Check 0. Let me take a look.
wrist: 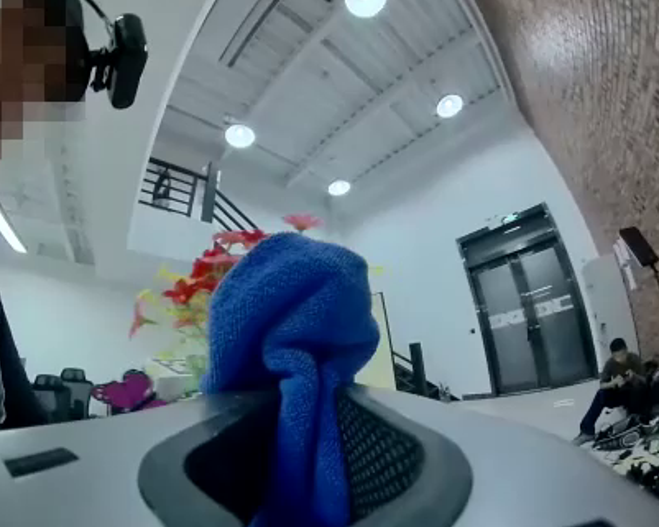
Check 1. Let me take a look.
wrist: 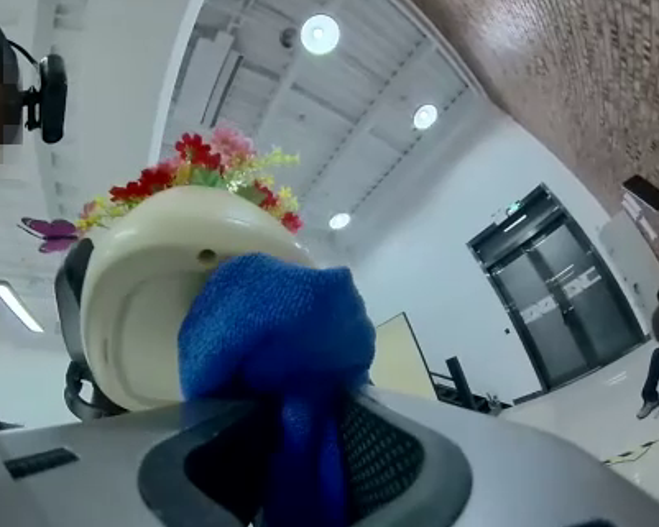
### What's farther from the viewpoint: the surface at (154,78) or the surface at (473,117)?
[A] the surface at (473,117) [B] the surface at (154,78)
[A]

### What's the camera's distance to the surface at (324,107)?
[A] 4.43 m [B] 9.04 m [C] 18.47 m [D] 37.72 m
[A]

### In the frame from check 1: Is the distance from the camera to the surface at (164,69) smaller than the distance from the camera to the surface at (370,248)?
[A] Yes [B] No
[A]

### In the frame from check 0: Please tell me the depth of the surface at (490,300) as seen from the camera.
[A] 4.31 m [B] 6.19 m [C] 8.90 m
[A]

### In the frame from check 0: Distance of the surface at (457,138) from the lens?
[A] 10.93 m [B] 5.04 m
[B]

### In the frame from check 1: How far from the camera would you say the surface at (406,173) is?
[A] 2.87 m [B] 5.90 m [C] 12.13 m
[B]

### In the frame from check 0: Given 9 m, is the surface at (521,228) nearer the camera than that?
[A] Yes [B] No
[A]

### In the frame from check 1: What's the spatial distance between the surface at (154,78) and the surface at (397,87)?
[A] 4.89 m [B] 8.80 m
[A]

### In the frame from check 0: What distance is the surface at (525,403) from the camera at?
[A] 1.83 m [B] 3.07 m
[B]

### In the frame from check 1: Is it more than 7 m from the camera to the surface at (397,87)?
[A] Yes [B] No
[B]

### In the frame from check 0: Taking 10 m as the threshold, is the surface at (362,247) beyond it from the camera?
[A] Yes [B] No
[B]

